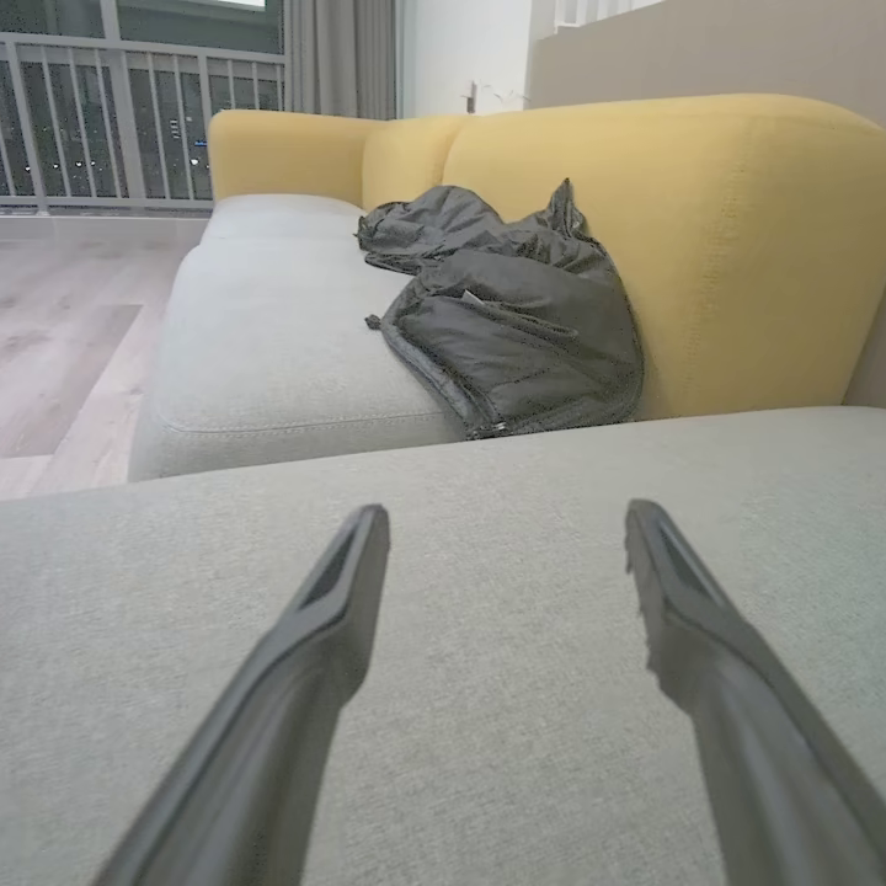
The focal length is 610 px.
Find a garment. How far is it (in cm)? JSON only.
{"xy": [506, 324], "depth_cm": 66.1}
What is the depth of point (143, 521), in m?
0.356
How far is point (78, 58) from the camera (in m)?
2.897
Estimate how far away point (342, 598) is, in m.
0.084
